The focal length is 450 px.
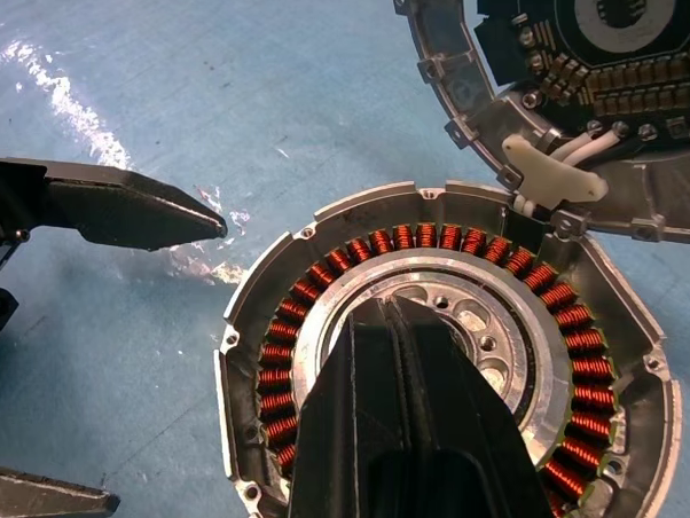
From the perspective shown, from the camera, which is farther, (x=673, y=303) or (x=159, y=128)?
(x=159, y=128)

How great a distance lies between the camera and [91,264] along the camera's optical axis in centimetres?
17.9

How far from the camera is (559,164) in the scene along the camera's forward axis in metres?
0.10

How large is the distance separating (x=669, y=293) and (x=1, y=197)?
0.693 feet

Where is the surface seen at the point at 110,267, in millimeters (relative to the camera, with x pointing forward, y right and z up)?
(176, -93, -3)

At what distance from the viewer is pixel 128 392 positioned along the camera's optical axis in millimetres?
147

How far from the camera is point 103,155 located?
0.20 m

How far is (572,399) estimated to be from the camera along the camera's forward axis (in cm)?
10.0

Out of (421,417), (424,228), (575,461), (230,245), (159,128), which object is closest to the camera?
(421,417)

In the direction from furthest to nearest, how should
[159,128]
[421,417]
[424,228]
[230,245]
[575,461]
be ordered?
[159,128] → [230,245] → [424,228] → [575,461] → [421,417]

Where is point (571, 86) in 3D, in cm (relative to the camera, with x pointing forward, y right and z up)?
(8.9, 4.4, 3.4)

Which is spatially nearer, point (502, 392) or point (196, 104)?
point (502, 392)

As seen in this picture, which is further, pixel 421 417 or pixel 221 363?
pixel 221 363

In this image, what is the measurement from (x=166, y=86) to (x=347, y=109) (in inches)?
3.87

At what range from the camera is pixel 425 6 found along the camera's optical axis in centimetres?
9.8

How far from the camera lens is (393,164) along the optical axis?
0.17 m

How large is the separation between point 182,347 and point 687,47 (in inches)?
5.87

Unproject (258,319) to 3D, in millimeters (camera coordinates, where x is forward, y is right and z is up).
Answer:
(119, -23, -16)

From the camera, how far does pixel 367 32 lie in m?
0.22

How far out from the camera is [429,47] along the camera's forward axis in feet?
0.34

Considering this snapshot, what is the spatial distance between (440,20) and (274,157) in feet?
0.33

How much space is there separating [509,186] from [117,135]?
0.18m

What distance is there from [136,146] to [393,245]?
0.14 m
